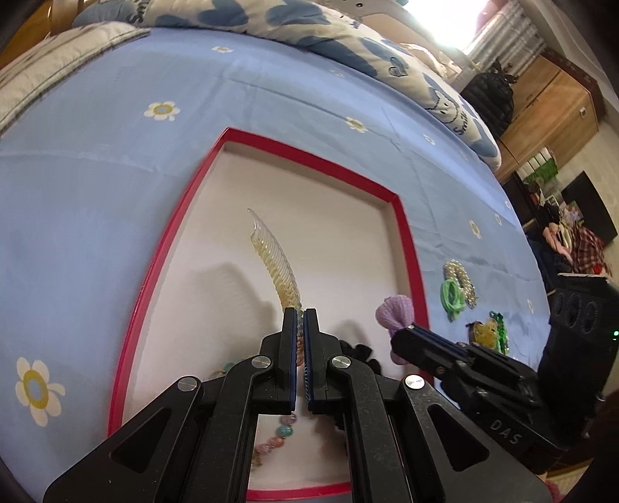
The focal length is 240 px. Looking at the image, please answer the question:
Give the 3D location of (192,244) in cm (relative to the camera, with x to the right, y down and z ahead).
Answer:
(-7.7, -0.7, 16.2)

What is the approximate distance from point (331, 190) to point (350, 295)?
0.392 ft

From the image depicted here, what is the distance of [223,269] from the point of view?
0.535 ft

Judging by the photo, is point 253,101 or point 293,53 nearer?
point 253,101

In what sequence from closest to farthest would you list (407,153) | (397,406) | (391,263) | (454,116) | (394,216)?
(397,406) → (391,263) → (394,216) → (407,153) → (454,116)

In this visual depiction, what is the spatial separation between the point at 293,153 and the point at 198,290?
16.9cm

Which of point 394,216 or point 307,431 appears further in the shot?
point 394,216

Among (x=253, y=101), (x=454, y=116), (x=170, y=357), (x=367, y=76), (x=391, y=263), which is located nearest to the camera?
(x=170, y=357)

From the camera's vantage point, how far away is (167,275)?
14.3 centimetres

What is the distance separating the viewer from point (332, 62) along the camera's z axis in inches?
22.20

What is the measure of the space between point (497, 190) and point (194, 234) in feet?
3.799

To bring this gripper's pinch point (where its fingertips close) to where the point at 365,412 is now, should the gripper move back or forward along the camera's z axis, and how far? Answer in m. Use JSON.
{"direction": "back", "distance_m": 0.077}

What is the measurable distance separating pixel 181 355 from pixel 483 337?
0.335 meters

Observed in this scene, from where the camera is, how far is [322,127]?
32.2cm

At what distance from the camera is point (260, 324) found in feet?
0.503

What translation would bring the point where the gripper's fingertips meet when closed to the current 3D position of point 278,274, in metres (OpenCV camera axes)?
(-0.011, -0.023, 0.005)

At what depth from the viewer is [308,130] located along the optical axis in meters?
0.302

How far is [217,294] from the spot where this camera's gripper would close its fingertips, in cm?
5.9

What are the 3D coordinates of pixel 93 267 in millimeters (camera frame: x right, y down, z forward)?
(-140, 8, 119)

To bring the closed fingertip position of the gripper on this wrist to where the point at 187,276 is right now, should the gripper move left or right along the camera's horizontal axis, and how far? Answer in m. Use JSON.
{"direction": "left", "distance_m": 0.075}

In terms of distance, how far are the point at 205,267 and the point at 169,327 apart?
0.161 ft

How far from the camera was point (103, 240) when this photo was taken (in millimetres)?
131

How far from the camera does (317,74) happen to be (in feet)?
1.485

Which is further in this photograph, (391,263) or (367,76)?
(367,76)

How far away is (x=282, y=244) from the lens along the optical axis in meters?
0.195

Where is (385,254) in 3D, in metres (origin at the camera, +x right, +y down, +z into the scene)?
(0.092, 0.000, 0.241)

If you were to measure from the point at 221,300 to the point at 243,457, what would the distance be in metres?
0.116
